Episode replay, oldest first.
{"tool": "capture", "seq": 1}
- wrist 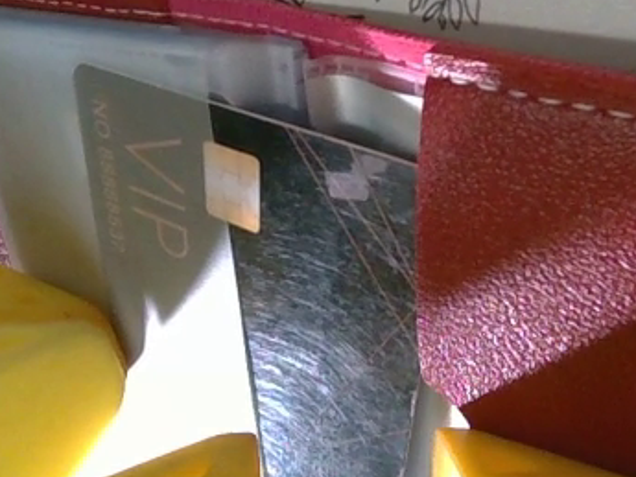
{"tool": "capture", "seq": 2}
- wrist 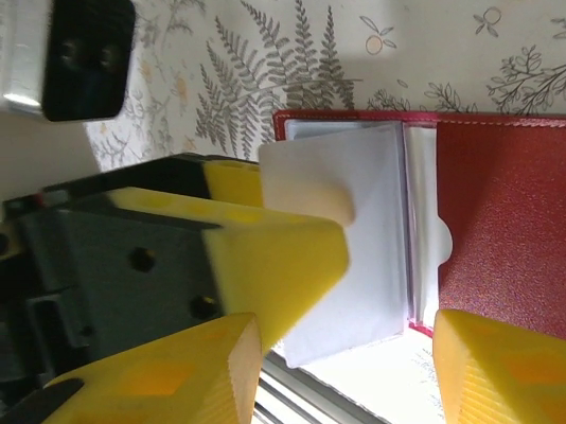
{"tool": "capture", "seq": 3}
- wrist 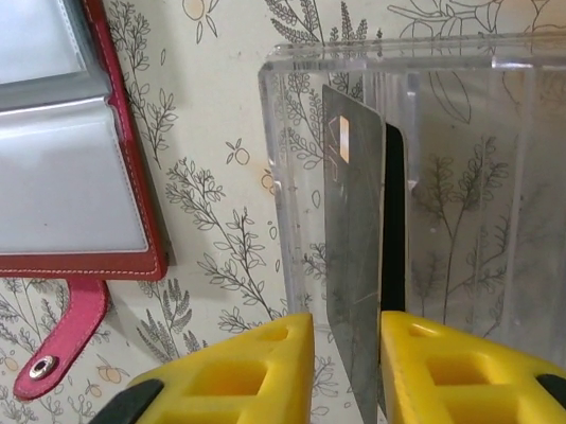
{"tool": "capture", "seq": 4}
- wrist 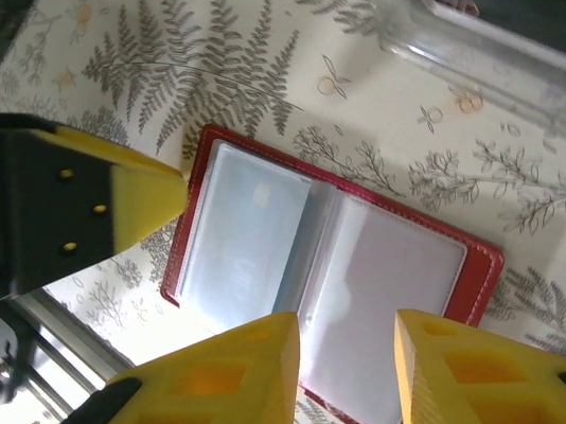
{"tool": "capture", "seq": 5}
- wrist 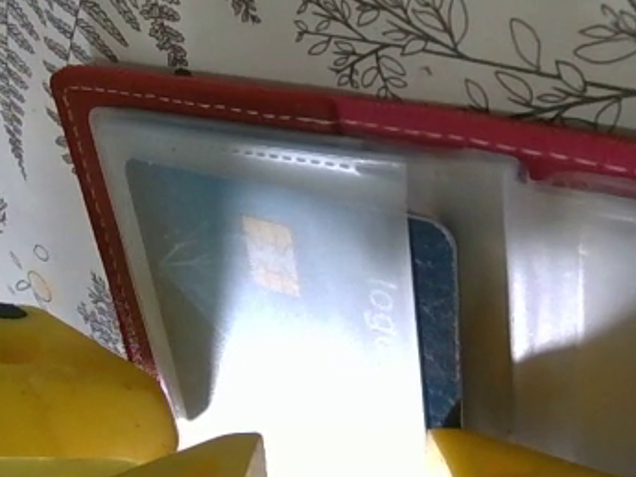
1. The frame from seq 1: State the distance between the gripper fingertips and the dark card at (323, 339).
It's 16 mm.
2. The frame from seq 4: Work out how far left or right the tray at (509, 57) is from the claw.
63 mm to the right, approximately.
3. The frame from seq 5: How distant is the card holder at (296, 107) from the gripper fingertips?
roughly 47 mm
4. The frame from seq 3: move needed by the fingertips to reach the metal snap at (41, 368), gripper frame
The fingertips need to go 122 mm to the left, 70 mm down and 48 mm forward.
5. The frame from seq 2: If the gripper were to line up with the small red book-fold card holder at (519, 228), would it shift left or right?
My answer: right.
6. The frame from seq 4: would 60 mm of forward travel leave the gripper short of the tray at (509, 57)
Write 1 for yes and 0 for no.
1
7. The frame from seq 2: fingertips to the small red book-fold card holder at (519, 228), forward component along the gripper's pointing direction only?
About 52 mm, forward only.
